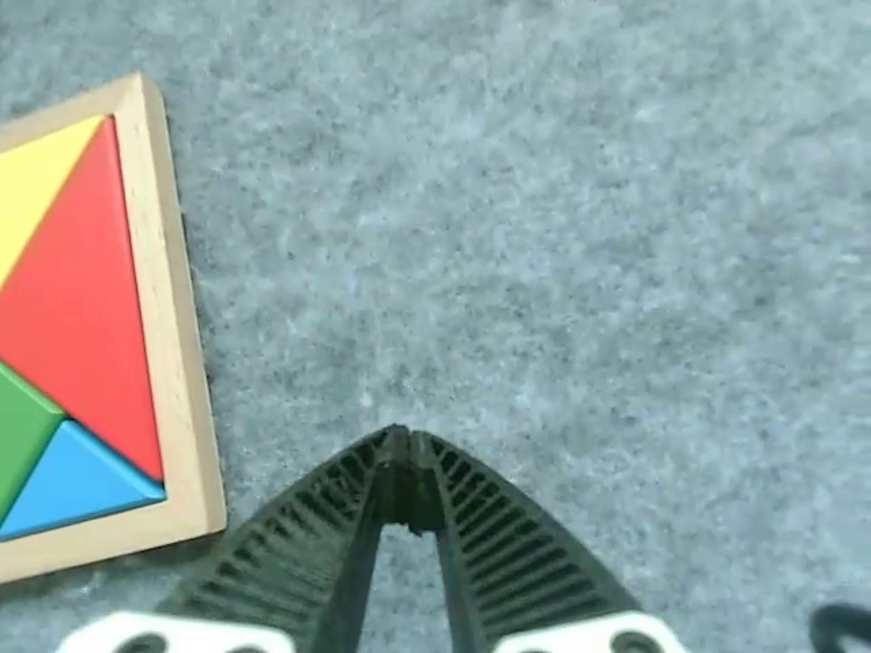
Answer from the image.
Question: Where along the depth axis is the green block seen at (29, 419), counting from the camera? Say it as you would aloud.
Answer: Fifteen centimetres

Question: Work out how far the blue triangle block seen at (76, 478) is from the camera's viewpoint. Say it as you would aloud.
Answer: Fourteen centimetres

